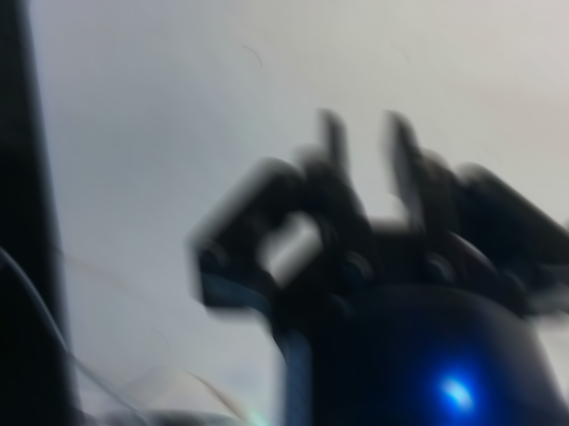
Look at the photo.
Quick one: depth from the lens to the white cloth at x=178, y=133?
19.0 in

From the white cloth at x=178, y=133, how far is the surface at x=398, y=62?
7.8 in

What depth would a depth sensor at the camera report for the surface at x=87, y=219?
22.0 in

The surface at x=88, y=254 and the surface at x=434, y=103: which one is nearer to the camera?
the surface at x=434, y=103

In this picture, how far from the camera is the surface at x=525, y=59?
16.7 in

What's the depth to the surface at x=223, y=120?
18.6 in

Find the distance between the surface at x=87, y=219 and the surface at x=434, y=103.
14.1 in

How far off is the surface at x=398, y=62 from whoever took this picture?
16.9 in

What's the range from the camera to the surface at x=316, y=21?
16.2 in

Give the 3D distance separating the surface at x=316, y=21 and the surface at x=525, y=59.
6.5 in

